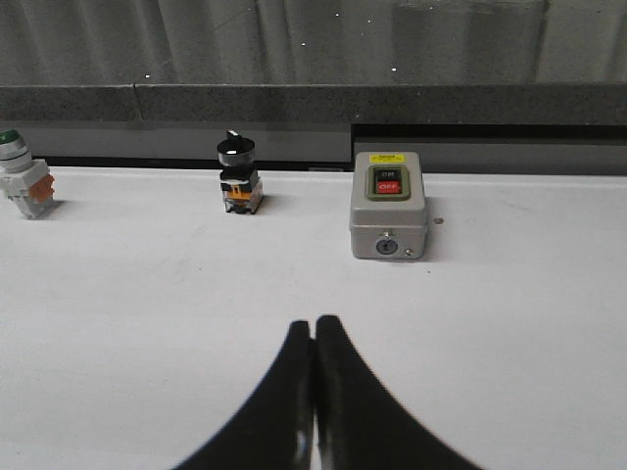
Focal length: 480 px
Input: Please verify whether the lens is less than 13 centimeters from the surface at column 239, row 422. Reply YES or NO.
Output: YES
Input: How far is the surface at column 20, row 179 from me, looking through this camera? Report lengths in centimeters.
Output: 44.8 centimeters
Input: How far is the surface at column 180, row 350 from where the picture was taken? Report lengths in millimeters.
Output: 322 millimeters
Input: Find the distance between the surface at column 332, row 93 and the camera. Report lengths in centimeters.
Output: 46.4 centimeters
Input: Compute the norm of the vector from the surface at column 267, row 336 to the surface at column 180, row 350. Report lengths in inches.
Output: 2.3 inches
